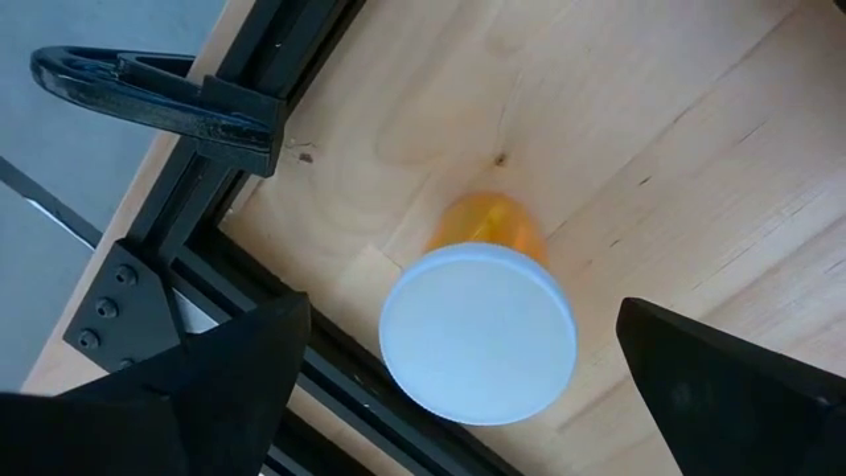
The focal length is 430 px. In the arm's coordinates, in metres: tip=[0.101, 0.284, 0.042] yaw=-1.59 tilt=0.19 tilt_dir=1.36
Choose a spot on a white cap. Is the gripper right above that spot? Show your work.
White cap: at (479, 355)
Going straight down, the gripper lands at: (466, 316)
Error right in the picture ~ 0.004 m
Error up in the picture ~ -0.002 m
Picture right, in the arm's axes = (cos(yaw), sin(yaw)) = (cos(-1.59), sin(-1.59)) = (-0.019, -1.000)
Picture up, in the arm's axes = (-sin(yaw), cos(yaw)) = (1.000, -0.019)
Move = error right * picture right + error up * picture up = 0.004 * (-0.019, -1.000) + (-0.002) * (1.000, -0.019) = (-0.002, -0.004) m
Target = tip + move = (0.101, 0.284) + (-0.002, -0.004) = (0.099, 0.280) m
Distance to move = sqrt((-0.002)**2 + (-0.004)**2) = 0.004 m
Lined up (within 0.02 m)? 0.004 < 0.02, so yes
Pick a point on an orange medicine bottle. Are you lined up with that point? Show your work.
Orange medicine bottle: at (491, 228)
Going straight down, the gripper lands at: (466, 316)
Error right in the picture ~ 0.004 m
Error up in the picture ~ 0.014 m
Picture right, in the arm's axes = (cos(yaw), sin(yaw)) = (cos(-1.59), sin(-1.59)) = (-0.019, -1.000)
Picture up, in the arm's axes = (-sin(yaw), cos(yaw)) = (1.000, -0.019)
Move = error right * picture right + error up * picture up = 0.004 * (-0.019, -1.000) + 0.014 * (1.000, -0.019) = (0.014, -0.004) m
Target = tip + move = (0.101, 0.284) + (0.014, -0.004) = (0.115, 0.280) m
Distance to move = sqrt(0.014**2 + (-0.004)**2) = 0.015 m
Lined up (within 0.02 m)? 0.015 < 0.02, so yes
